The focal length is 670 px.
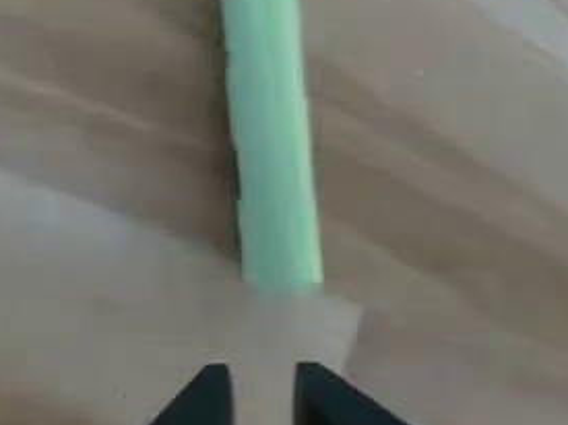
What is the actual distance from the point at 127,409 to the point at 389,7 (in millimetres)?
125

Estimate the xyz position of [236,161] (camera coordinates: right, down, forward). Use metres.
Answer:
(-0.012, -0.012, 0.167)

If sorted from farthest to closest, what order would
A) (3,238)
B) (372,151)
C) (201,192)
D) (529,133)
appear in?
1. (529,133)
2. (372,151)
3. (201,192)
4. (3,238)

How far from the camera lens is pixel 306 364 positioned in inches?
4.09

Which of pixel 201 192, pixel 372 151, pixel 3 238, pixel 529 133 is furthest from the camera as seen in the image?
pixel 529 133

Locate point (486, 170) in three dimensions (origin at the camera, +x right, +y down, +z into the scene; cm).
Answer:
(5.9, -1.2, 20.8)

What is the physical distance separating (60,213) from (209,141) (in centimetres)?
4.0

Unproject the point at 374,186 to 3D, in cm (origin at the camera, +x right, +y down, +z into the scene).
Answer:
(2.4, -0.7, 18.8)

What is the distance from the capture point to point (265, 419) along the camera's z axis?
0.174m

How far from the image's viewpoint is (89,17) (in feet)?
0.488

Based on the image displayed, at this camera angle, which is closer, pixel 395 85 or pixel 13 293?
pixel 13 293

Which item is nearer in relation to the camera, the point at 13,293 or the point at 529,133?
the point at 13,293

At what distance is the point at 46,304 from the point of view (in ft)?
0.477

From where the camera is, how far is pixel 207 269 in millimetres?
165

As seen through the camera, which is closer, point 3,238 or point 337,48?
point 3,238

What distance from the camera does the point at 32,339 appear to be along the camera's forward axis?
14.4 cm

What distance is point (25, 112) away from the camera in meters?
0.143

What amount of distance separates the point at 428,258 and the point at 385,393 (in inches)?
1.59

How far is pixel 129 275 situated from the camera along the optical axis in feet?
0.508

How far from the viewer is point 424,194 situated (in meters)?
0.197

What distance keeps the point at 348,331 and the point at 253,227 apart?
0.047m

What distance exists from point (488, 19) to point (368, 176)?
0.196ft

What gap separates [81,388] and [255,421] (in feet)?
0.157
